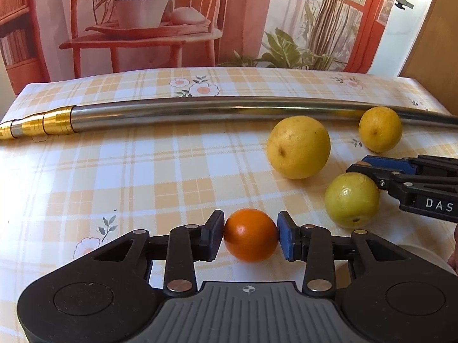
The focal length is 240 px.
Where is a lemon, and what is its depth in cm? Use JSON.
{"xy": [298, 146], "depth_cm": 18.2}
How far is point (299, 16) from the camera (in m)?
0.553
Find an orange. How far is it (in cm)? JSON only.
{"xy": [251, 235], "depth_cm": 12.7}
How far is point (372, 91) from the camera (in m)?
0.390
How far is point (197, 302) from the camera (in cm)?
5.3
